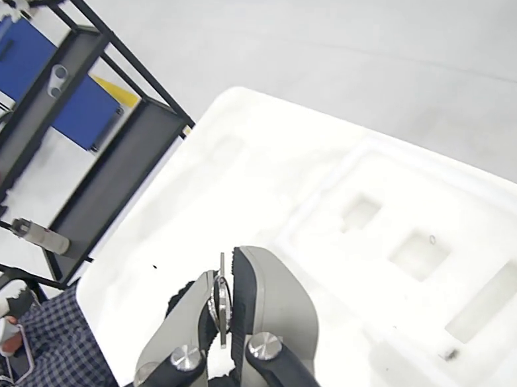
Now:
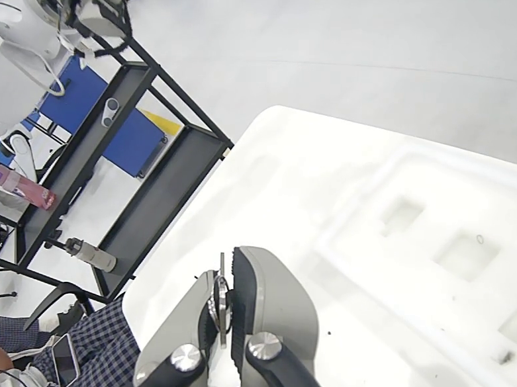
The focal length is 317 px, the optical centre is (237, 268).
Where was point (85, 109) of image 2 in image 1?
[31, 74]
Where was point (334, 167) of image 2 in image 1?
[296, 157]
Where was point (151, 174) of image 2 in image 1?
[106, 149]
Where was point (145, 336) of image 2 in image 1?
[105, 329]
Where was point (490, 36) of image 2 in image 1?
[451, 26]
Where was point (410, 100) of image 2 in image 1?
[372, 86]
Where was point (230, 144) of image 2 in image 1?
[189, 122]
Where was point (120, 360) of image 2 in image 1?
[76, 354]
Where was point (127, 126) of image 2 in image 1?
[78, 95]
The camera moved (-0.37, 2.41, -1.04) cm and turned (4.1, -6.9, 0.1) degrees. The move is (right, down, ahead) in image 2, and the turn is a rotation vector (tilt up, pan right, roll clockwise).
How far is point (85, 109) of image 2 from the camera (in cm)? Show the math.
Match in image 1: (31, 74)
Lens distortion: too large to triangulate
Estimated depth ≈ 183.4 cm
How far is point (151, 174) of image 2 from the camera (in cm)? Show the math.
Match in image 1: (106, 149)
Lens distortion: small
Without the rotation = (106, 149) rotated by (-4.1, 6.9, -0.1) degrees = (151, 179)
Parallax in y = 179 - 174 = 5 px, too small to triangulate
Estimated depth ≈ 140.2 cm
